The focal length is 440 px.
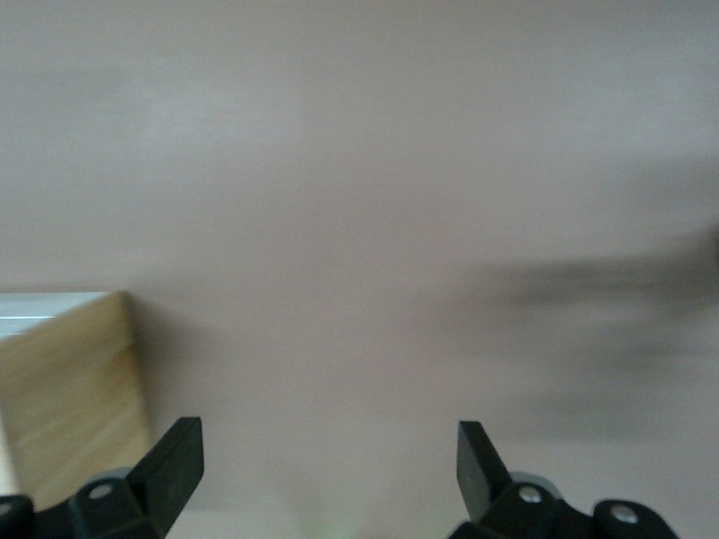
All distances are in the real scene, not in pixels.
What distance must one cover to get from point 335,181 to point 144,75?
254 mm

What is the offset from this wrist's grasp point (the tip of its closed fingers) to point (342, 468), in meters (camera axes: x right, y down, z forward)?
(-0.018, 0.221, 0.450)

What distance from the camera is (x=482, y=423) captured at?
585 mm

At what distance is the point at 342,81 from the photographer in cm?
49.4

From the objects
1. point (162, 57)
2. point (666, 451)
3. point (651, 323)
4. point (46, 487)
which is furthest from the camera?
point (666, 451)

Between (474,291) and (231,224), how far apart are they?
1.028 ft

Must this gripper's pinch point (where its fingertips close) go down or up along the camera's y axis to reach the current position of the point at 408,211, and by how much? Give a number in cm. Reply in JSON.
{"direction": "up", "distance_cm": 13.2}

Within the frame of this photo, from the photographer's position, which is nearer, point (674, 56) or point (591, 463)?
point (674, 56)

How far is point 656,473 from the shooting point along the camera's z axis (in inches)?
23.16

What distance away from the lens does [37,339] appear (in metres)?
0.431

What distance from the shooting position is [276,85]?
0.499m

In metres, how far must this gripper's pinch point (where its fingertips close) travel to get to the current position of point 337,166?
0.398

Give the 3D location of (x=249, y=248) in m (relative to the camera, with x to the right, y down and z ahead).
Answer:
(-0.141, -0.028, 0.545)

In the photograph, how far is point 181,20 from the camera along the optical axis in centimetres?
48.8

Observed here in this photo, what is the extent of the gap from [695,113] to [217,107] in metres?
0.545

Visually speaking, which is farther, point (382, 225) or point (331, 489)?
point (331, 489)

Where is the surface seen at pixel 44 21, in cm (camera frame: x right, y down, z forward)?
(-36.6, -28.7, 49.7)

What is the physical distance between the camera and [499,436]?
23.16 inches

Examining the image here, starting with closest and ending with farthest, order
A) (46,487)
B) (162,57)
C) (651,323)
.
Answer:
1. (46,487)
2. (162,57)
3. (651,323)

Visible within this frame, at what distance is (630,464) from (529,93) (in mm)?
507

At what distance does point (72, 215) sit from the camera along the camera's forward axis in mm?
547

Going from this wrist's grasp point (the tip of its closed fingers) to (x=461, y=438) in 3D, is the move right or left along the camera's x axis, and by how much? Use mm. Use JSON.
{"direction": "right", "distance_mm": 45}

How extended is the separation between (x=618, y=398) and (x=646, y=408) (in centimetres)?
4.1

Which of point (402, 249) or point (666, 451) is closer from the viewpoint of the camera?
point (402, 249)

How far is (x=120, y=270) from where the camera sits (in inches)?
22.10

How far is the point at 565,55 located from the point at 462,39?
0.115 meters

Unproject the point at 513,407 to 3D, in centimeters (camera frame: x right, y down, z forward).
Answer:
(20.2, 18.1, 57.7)
